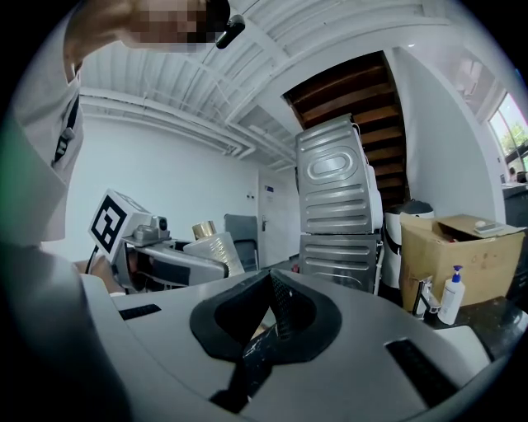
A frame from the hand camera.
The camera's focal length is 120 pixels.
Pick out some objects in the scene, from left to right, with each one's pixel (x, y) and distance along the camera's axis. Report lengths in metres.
1. brown tape roll: [205, 229], 0.152 m
2. plastic wrap roll: [220, 247], 0.139 m
3. gray chair: [243, 232], 1.977 m
4. white door: [272, 195], 2.883 m
5. silver metal appliance: [341, 213], 0.691 m

